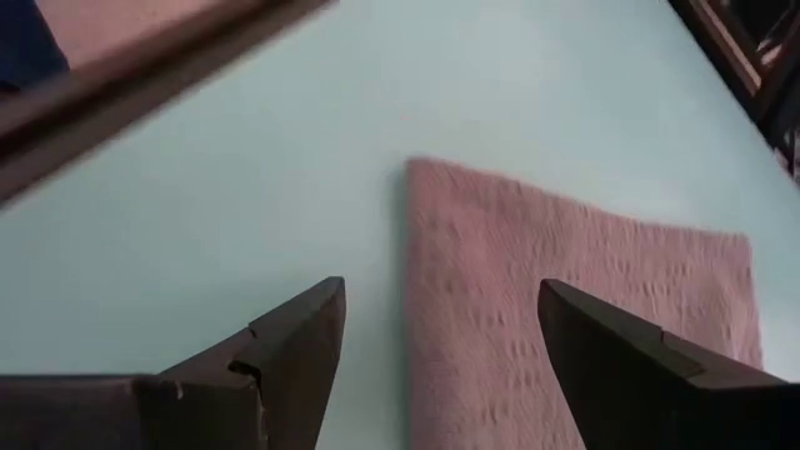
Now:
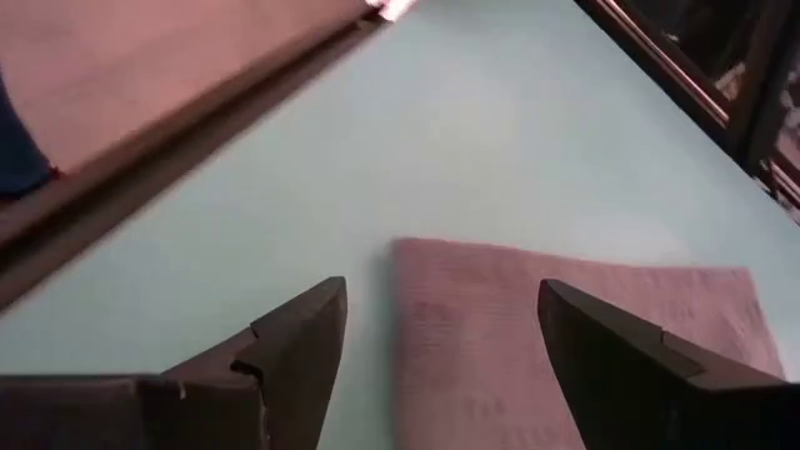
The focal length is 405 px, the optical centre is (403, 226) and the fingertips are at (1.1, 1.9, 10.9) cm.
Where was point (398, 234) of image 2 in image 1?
[413, 151]
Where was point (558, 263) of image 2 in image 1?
[564, 205]
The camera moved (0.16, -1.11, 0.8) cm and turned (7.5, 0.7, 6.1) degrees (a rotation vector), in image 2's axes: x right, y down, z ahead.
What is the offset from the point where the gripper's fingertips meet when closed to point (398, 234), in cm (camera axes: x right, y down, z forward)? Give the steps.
In image 1: (413, 151)
Lens distortion: small
With the camera's turn undone = (413, 151) rotated by (-7.5, -0.7, -6.1) degrees = (403, 204)
Parallax in y = 204 - 234 = -30 px
Pixels from centre = 204 - 226 = -22 px
Depth = (focal length · move down - pixels from centre · move ahead) / parallax = (405 · (-1.11) - (-22) · 0.8) / (-30) = (-449.55 - (-17.6)) / (-30) = -431.95 / (-30) = 14.4 cm
Right of the camera = (x - centre x) · depth / focal length = (398 - 403) · 14.4 / 405 = -0.2 cm
Down from the camera = (y - centre y) · depth / focal length = (234 - 226) · 14.4 / 405 = 0.3 cm
From the fingertips = (right, down, depth) - fingertips = (-0.2, 0.3, 14.4) - (1.1, 1.9, 10.9) = (-1.3, -1.6, 3.5) cm
Between the fingers? no
